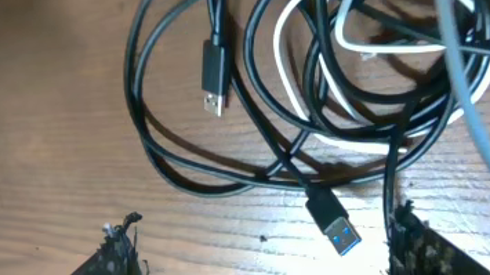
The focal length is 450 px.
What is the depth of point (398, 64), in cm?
20.6
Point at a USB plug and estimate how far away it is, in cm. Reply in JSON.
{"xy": [216, 57], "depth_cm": 23.0}
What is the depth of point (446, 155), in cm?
20.3
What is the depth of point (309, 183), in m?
0.228
